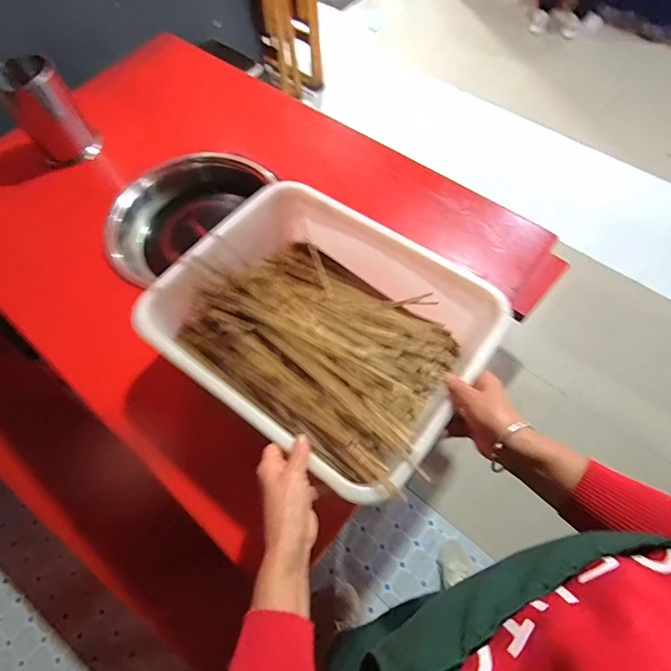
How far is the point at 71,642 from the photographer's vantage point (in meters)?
1.118

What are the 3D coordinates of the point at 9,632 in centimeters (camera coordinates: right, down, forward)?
(-90.8, 82.8, 113.0)

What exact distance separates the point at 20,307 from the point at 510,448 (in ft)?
2.874

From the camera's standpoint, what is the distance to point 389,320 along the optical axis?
62.9 cm

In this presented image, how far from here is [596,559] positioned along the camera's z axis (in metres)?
0.237

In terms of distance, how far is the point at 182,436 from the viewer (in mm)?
648

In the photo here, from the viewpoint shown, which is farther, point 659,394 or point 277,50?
point 277,50

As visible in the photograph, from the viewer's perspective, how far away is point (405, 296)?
2.239 ft

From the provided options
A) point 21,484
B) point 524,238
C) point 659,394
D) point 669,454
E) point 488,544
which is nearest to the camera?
point 524,238

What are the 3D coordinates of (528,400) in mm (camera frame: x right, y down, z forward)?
(684, 229, 1438)

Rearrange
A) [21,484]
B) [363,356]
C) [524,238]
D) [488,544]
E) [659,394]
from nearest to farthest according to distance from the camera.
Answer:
[363,356] < [524,238] < [21,484] < [488,544] < [659,394]

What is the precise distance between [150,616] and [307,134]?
108.9cm

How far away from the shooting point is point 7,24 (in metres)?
1.160

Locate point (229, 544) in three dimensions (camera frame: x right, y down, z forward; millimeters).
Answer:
(-147, 289, 561)

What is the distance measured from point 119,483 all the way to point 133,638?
52.2 cm

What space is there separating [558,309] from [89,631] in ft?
5.930

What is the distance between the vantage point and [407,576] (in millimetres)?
1147

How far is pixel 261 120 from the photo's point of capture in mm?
981

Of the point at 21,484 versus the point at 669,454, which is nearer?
the point at 21,484

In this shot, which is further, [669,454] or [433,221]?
[669,454]

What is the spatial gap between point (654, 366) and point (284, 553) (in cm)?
162.6

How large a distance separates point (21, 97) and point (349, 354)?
0.858m

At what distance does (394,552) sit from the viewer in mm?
1181
